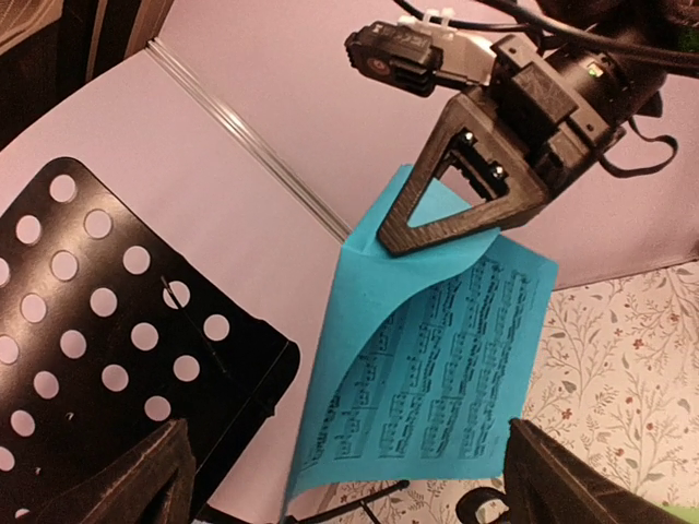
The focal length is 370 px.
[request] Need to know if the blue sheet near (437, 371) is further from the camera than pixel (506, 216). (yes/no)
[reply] Yes
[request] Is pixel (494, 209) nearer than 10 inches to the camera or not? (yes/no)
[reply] Yes
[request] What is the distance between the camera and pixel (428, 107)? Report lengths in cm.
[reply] About 56.9 centimeters
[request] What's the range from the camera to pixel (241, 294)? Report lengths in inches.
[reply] About 28.2 inches
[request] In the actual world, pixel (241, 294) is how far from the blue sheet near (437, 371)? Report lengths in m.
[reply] About 0.561 meters
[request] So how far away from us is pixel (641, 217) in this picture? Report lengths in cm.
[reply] About 50.9 centimeters
